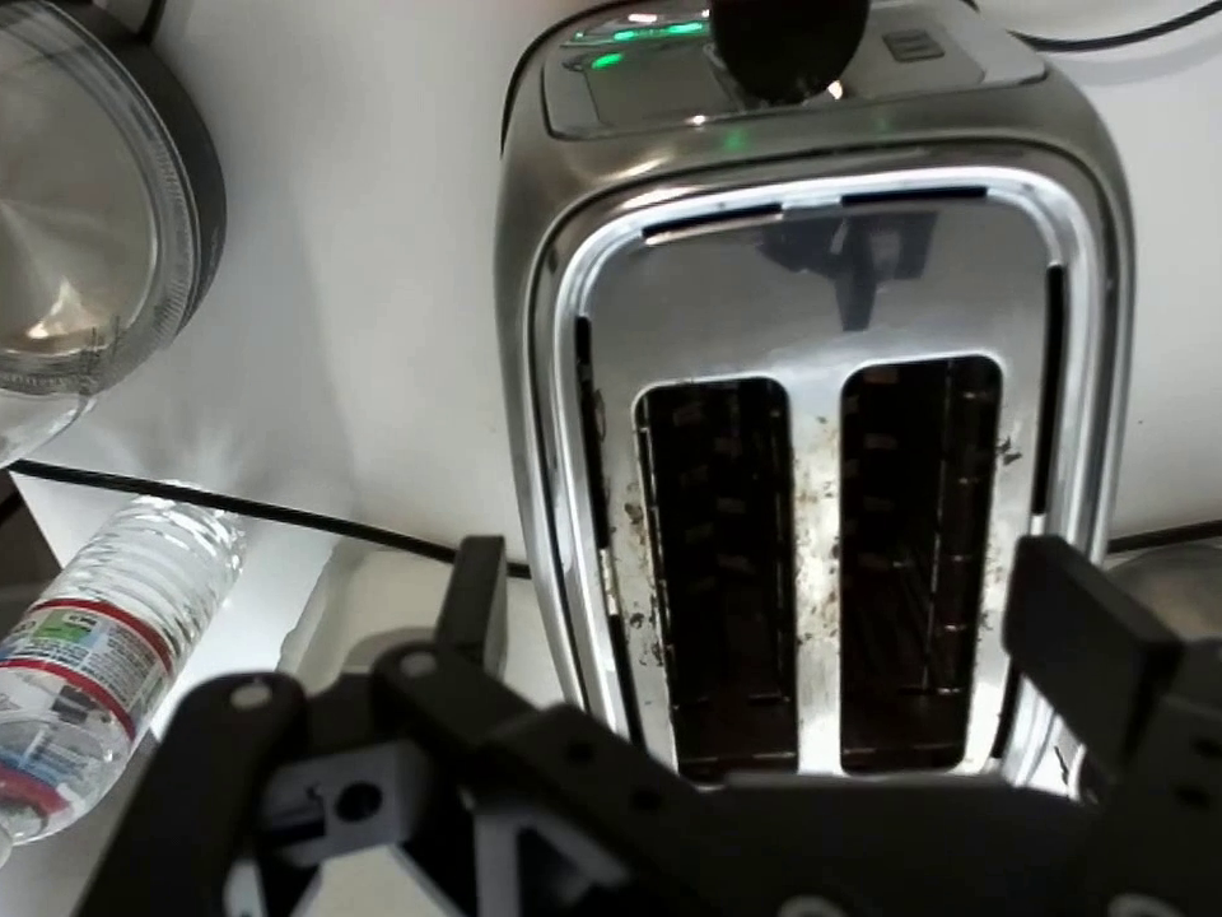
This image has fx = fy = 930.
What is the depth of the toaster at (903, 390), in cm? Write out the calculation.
Real span ≈ 14.3 cm
Opposite edges: (507, 390), (1124, 390)
Apparent span = 1124 - 507 = 617 px
Depth = focal length · real span / apparent span = 930 · 14.3 / 617 = 21.6 cm
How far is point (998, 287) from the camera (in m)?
0.203
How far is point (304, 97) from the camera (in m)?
0.363
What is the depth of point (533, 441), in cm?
23.0
